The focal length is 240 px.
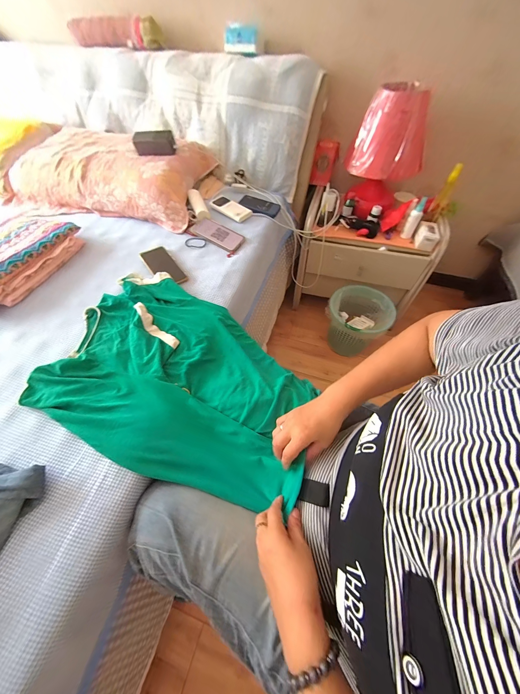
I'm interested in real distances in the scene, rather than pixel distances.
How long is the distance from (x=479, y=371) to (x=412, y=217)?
2.853 feet

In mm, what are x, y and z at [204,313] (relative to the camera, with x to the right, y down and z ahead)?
(-139, -84, 590)

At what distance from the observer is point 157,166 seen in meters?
0.752

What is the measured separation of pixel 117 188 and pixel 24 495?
848mm

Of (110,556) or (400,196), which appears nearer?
(110,556)

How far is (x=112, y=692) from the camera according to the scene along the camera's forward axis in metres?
0.411

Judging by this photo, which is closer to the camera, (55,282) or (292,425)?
(292,425)

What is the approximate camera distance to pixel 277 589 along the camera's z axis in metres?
0.273

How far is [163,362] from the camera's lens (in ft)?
1.672

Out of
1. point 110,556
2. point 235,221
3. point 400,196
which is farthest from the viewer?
point 400,196

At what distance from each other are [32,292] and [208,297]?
0.463 meters

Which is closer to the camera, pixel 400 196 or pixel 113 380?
pixel 113 380

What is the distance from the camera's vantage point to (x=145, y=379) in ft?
1.576

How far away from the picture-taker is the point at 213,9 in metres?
0.887

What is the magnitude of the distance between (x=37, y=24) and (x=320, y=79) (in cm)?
130.7

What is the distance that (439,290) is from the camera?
1.281 metres

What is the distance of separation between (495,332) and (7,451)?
73.9cm

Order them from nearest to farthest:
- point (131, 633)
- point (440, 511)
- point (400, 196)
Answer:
point (440, 511) → point (131, 633) → point (400, 196)

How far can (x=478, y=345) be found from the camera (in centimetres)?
26.4

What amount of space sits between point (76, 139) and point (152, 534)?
1226mm

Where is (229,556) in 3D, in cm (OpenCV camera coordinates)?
(-4.5, 30.9, 34.6)

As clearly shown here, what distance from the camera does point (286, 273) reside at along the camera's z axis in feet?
3.460

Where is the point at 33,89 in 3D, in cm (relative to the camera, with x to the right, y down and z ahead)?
(-91.1, -103.6, 94.5)
